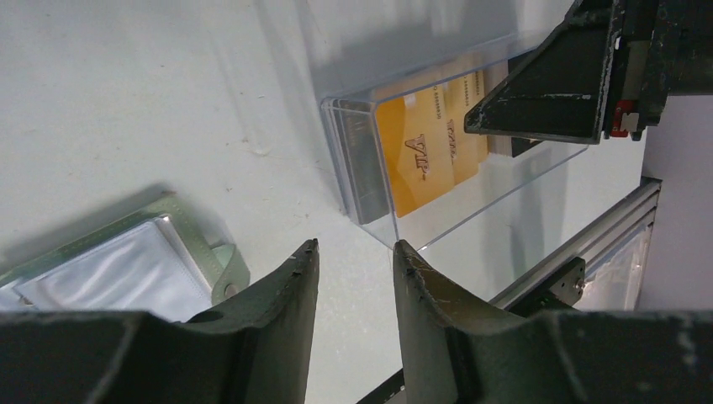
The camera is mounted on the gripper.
- end effector advance needed to reach the orange-gold credit card at (412,119): 10.9cm.
- required lateral move for the orange-gold credit card at (412,119): Right.
